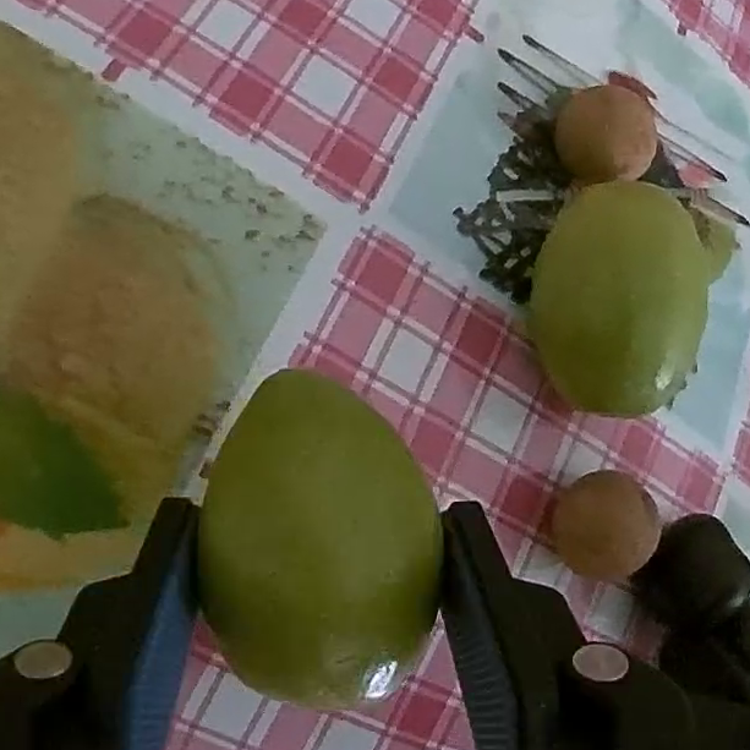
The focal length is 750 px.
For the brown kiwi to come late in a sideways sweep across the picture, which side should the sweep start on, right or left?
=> Left
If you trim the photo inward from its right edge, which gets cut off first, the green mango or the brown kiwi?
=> The brown kiwi
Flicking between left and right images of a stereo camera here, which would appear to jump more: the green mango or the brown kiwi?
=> The green mango
